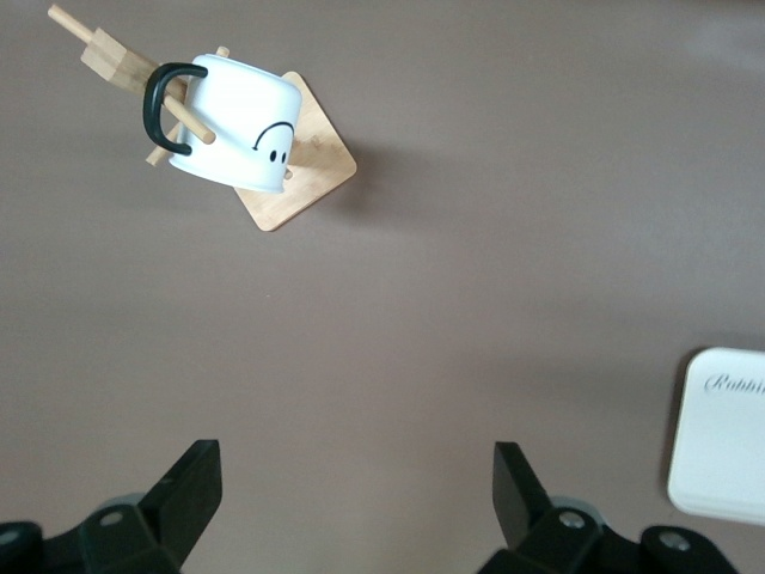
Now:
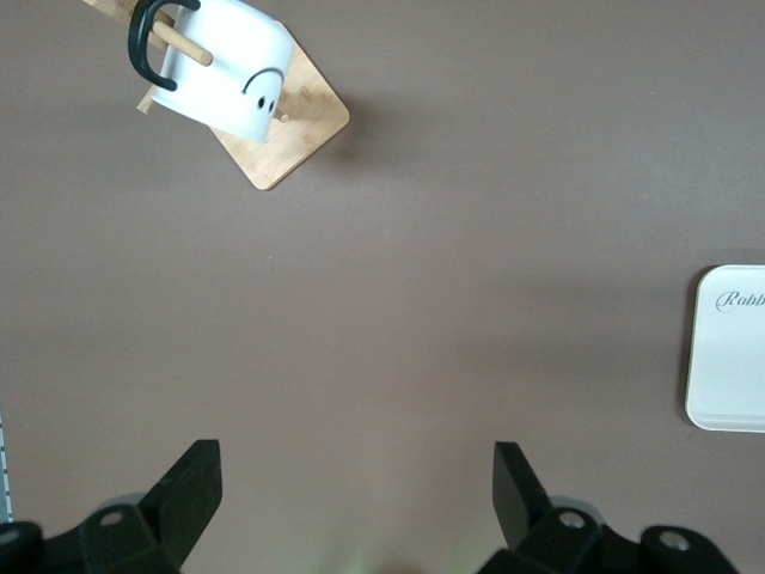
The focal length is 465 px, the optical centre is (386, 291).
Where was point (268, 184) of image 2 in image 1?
[271, 226]
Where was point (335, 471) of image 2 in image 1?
[311, 514]
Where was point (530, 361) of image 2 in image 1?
[514, 424]
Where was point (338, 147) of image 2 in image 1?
[343, 196]
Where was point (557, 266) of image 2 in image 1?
[549, 332]
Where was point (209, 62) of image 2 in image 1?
[212, 140]
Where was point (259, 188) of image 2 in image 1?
[263, 229]
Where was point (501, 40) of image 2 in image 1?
[510, 108]
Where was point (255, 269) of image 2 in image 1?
[251, 307]
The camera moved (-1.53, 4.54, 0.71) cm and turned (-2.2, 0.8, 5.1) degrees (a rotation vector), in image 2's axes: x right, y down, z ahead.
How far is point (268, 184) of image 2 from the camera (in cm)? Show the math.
In image 1: (271, 226)
Lens distortion: small
Without the rotation = (271, 226) rotated by (2.2, -0.8, -5.1) degrees = (257, 218)
Shift in y = 218 - 184 = 34 px
Pixels from centre = 218 - 291 = -73 px
Depth = (focal length · move down - pixels from centre · move ahead) / shift = (465 · 4.54 - (-73) · 0.71) / 34 = (2111.1 - (-51.83)) / 34 = 2162.93 / 34 = 63.6 cm
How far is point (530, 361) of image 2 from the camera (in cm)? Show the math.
In image 1: (514, 424)
Lens distortion: small
Without the rotation = (514, 424) rotated by (2.2, -0.8, -5.1) degrees = (516, 393)
Shift in y = 393 - 361 = 32 px
Pixels from centre = 393 - 291 = 102 px
Depth = (focal length · move down - pixels from centre · move ahead) / shift = (465 · 4.54 - 102 · 0.71) / 32 = (2111.1 - 72.42) / 32 = 2038.68 / 32 = 63.7 cm
